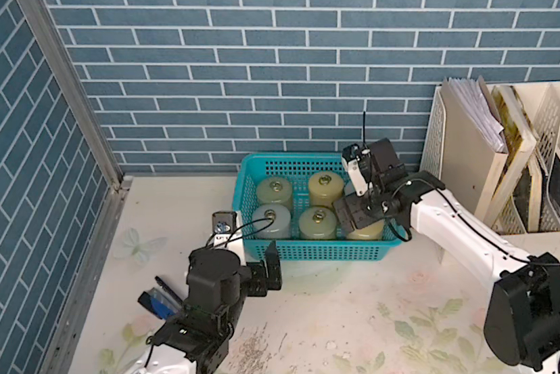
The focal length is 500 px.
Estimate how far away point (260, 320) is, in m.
0.981
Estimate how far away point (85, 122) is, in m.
1.124
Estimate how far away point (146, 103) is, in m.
1.107
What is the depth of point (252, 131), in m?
1.175
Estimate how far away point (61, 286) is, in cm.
103.8
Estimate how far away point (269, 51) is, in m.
1.014
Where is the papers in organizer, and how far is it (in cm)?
(472, 96), 96.3 cm
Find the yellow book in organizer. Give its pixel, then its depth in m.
(513, 140), 0.944 m
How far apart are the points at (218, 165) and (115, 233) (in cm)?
29.2
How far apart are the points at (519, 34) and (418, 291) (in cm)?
55.3
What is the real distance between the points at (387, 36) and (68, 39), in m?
0.634
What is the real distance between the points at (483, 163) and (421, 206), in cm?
22.2
